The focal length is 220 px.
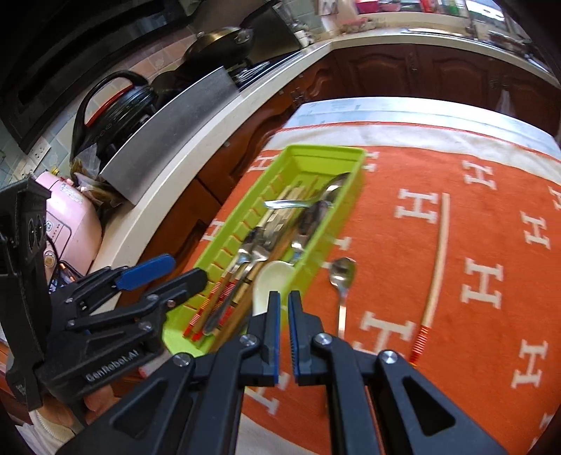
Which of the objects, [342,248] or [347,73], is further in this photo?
[347,73]

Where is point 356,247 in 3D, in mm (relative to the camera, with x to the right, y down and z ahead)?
(77, 7, 211)

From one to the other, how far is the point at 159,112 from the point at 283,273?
352 mm

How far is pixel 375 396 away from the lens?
58mm

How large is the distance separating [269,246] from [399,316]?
6.14 inches

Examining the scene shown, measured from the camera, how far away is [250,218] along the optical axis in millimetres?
267

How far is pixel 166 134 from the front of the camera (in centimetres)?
31.3

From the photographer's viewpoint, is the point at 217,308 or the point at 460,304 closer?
the point at 460,304

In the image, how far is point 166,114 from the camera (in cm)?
30.0

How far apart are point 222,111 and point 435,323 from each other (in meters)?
0.495

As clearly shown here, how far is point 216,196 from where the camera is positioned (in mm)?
404

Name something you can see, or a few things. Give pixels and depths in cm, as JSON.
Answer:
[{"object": "white ceramic spoon", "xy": [270, 284], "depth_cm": 20.5}, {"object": "small metal spoon", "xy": [343, 280], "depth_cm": 19.6}, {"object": "lime green utensil tray", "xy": [325, 154], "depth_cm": 25.6}]

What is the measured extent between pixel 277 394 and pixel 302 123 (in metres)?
0.466

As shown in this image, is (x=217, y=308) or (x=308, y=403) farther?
(x=217, y=308)

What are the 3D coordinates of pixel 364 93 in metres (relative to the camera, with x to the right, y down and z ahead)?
(0.372, -0.656, 0.733)

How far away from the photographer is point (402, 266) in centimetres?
17.9

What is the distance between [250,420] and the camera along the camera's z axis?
153mm

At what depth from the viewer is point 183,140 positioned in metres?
0.347
